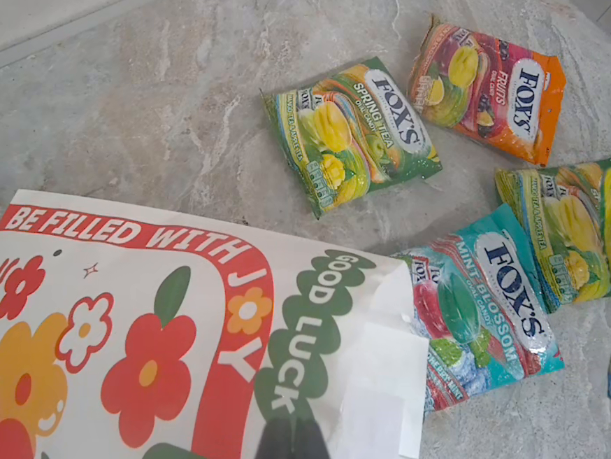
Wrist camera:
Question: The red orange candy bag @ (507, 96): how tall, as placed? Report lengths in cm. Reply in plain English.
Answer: The red orange candy bag @ (507, 96) stands 3.8 cm high.

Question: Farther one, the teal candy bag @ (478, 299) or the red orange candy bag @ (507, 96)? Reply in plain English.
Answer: Of the teal candy bag @ (478, 299) and the red orange candy bag @ (507, 96), the one with the larger depth is the red orange candy bag.

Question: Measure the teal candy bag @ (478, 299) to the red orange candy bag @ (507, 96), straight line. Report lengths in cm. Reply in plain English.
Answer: The actual distance between the teal candy bag @ (478, 299) and the red orange candy bag @ (507, 96) is close to 21.9 cm.

